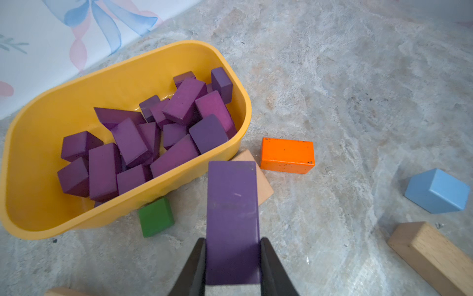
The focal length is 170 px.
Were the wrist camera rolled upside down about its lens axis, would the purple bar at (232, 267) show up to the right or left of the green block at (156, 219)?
left

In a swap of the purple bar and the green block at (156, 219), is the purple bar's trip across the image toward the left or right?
left

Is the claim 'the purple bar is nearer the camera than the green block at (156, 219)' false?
no

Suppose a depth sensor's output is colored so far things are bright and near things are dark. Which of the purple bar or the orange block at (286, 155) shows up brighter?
the orange block

